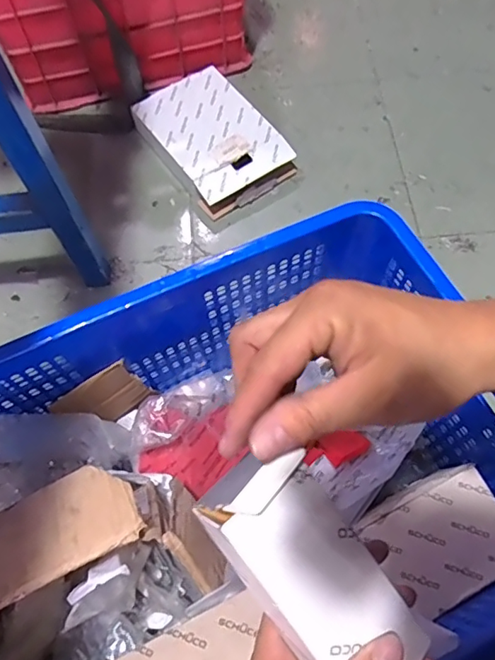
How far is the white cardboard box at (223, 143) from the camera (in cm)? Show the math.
Opposite edges: (169, 85), (262, 195)
True span ≈ 27.5 cm
Span in the image = √((262 − 169)² + (195 − 85)²) = 144 px
Focal length ≈ 520 px
Distance from the camera = focal length × true span / span in the image = 520 × 27.5 / 144 = 99.3 cm
